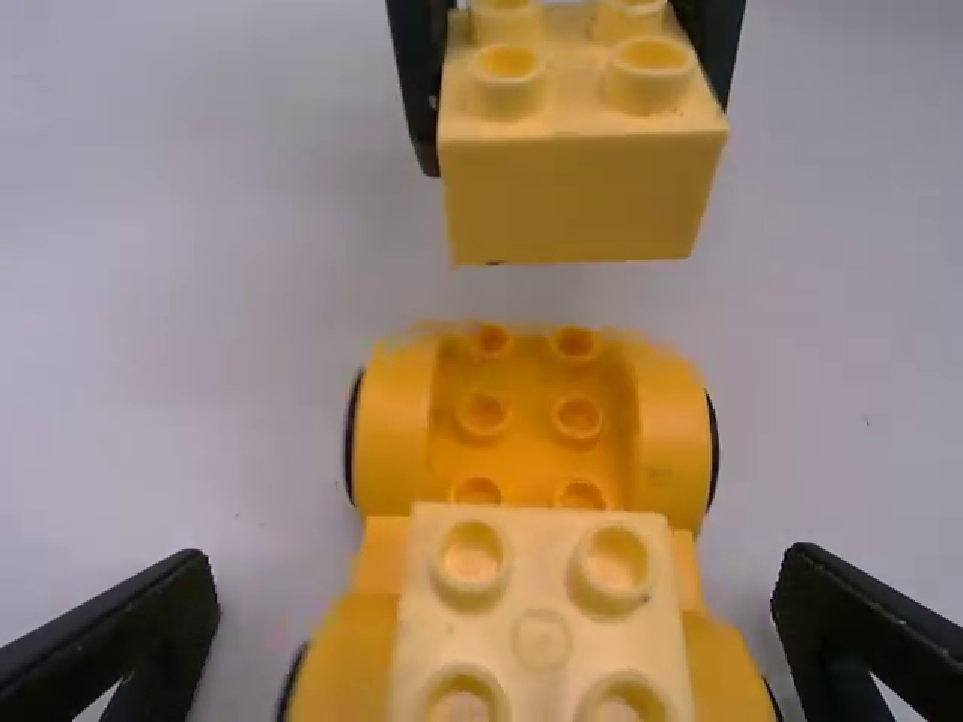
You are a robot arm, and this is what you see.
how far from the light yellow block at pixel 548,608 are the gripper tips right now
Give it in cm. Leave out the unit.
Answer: 3.1
